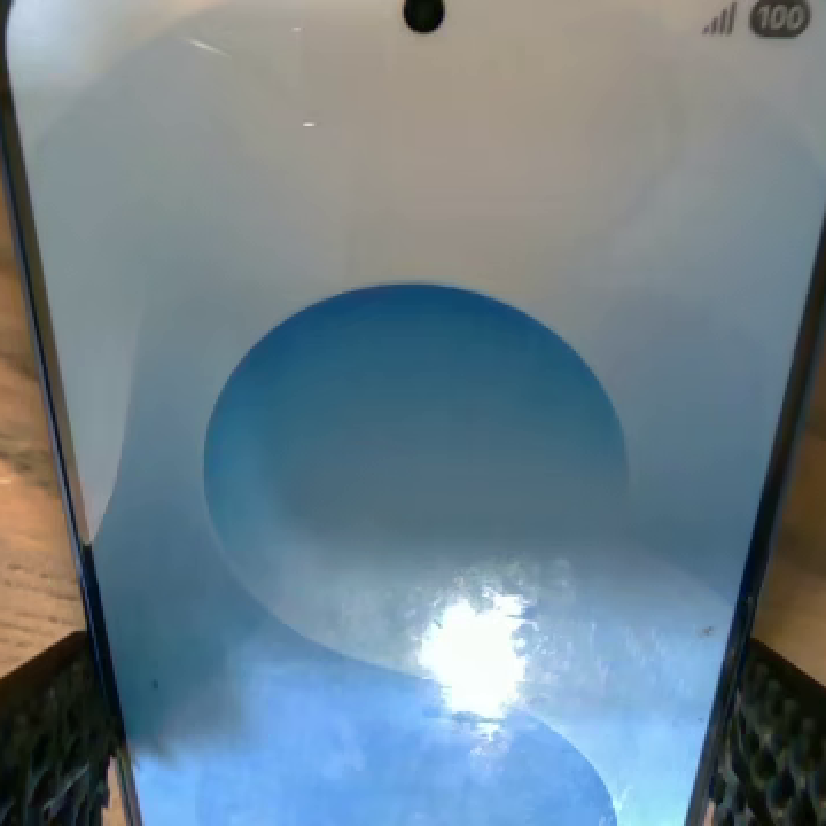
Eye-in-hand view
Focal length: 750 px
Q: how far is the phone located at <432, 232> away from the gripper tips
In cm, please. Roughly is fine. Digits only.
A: 6
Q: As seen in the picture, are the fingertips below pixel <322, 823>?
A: no
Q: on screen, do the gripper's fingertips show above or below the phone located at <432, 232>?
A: below
